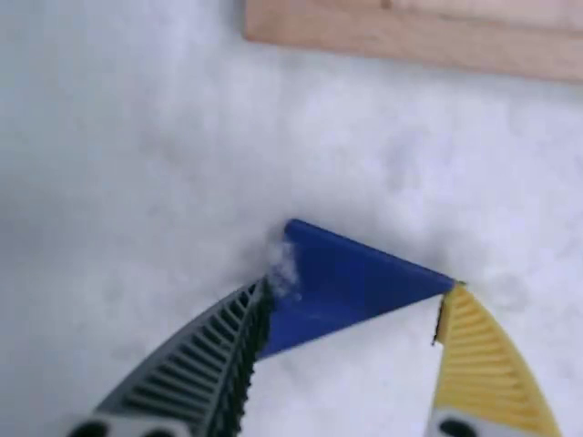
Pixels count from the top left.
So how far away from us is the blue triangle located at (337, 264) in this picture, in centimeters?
12.1
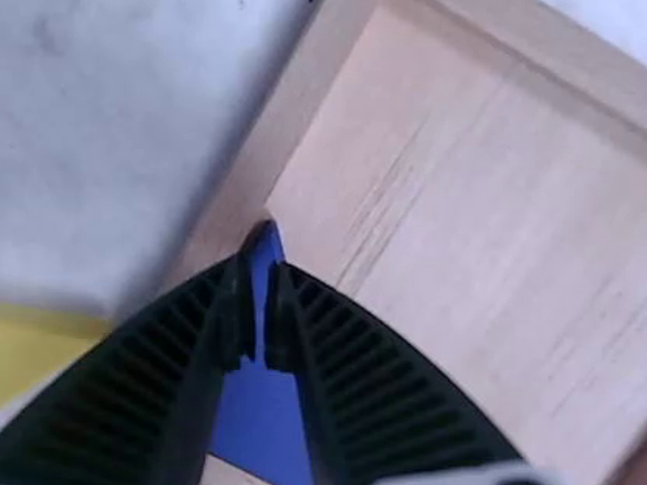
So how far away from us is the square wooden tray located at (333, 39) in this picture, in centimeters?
13.8
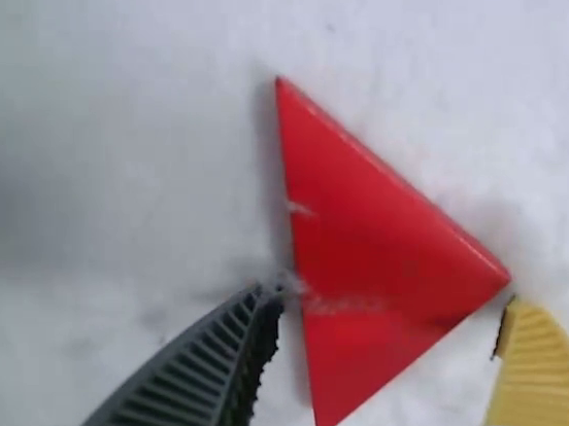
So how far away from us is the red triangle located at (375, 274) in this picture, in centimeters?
11.3
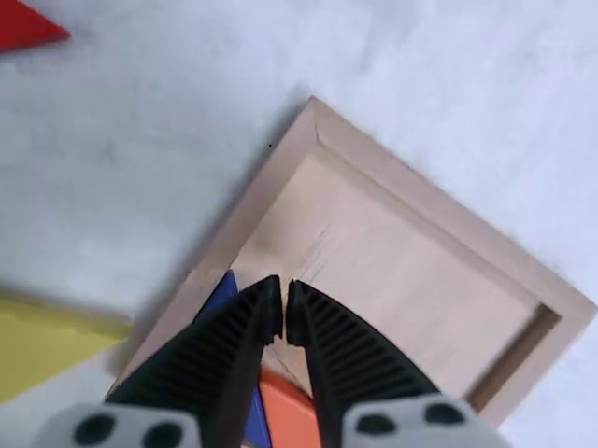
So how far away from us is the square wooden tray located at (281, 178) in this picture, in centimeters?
13.8
